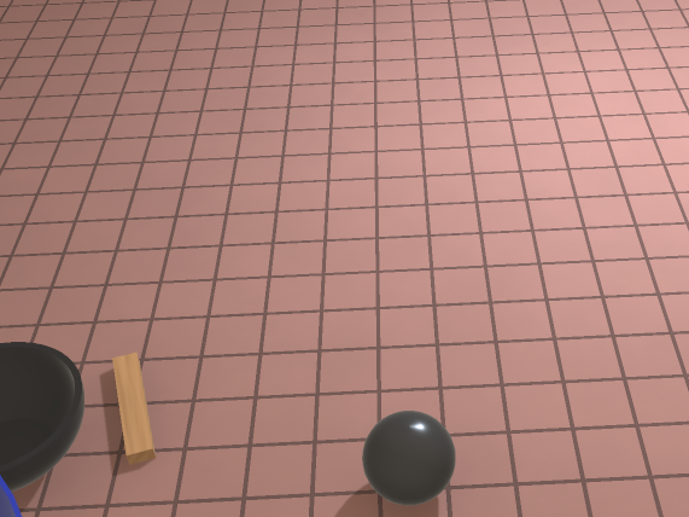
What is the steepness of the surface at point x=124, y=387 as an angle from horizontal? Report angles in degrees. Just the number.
0

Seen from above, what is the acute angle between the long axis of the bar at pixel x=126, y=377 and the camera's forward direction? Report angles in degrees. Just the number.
11

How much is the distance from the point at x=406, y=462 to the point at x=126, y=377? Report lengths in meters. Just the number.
0.172

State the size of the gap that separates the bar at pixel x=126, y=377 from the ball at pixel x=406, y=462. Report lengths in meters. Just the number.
0.106

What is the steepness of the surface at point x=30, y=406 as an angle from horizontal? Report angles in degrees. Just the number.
43

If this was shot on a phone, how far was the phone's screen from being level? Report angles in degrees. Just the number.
51

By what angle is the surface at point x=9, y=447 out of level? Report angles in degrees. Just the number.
0

